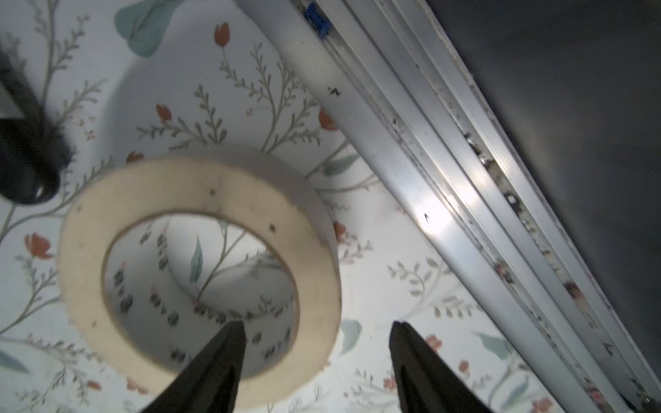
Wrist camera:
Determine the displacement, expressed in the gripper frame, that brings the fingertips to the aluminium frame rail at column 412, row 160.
Right: 0.053 m / up: 0.047 m / forward: 0.070 m.

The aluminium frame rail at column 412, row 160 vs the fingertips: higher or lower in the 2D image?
Higher.

